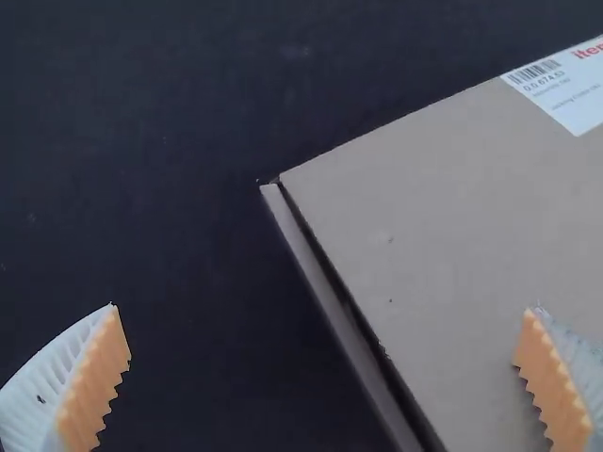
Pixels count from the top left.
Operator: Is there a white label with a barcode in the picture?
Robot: Yes, there is.
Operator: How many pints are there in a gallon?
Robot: Eight pints.
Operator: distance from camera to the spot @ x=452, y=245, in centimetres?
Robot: 15.7
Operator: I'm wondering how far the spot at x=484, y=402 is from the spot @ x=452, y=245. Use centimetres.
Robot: 5.1
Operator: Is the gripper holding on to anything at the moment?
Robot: No, it isn't holding anything.
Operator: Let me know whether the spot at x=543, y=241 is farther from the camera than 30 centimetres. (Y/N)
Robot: N.
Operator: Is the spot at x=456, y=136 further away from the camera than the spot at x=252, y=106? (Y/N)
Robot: N.
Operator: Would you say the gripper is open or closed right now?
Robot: It's open.
